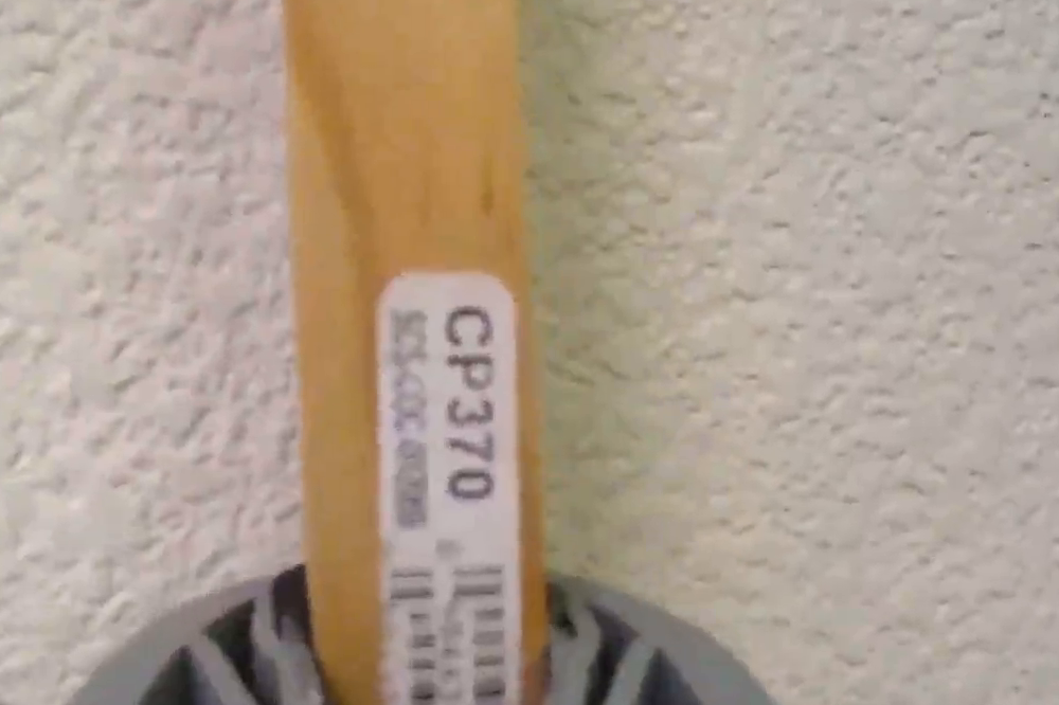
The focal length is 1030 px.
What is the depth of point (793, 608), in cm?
12.9
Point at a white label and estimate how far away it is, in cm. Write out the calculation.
Location: (451, 382)
Endpoints: (381, 586), (521, 584)
Apparent size = √((521 − 381)² + (586 − 584)²) = 140 px
True size ≈ 1.1 cm
Distance = focal length × true size ÷ apparent size = 1030 × 1.1 ÷ 140 = 8.1 cm
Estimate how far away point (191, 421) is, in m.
0.11
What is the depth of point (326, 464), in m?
0.08
